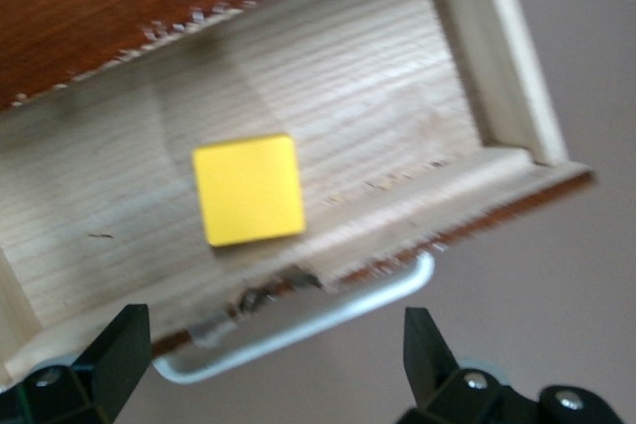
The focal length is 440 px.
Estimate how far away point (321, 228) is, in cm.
24.5
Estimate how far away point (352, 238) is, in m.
0.228
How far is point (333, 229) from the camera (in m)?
0.237
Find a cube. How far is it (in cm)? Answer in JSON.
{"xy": [249, 191], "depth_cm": 21.8}
